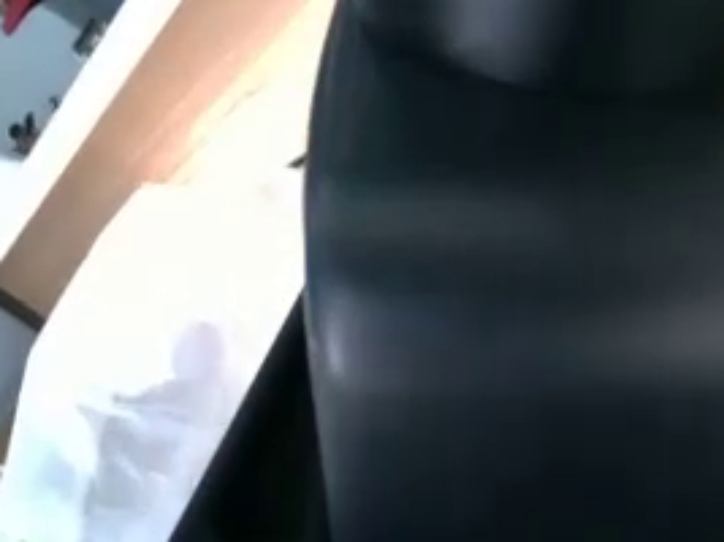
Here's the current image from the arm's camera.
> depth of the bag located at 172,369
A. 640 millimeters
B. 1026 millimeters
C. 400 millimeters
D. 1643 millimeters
C
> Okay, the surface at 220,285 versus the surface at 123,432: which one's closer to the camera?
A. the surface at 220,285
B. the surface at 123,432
A
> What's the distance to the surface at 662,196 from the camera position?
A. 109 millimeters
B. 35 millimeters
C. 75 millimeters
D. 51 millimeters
D
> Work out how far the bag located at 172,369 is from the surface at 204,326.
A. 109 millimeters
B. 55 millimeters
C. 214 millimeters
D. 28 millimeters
D
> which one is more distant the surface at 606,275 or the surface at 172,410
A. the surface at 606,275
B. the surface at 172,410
B
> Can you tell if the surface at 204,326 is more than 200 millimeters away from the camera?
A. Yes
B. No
A
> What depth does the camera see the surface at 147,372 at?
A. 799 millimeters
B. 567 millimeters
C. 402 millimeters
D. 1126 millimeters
C
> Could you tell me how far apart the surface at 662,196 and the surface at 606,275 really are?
6 millimeters.
